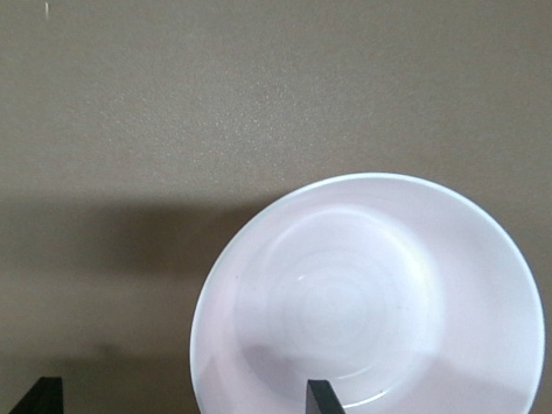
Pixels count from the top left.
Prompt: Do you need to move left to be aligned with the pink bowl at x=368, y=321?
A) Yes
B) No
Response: B

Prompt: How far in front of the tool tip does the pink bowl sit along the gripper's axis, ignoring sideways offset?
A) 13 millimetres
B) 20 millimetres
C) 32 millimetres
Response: C

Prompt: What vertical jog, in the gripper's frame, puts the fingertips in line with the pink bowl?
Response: Up: 16 millimetres.

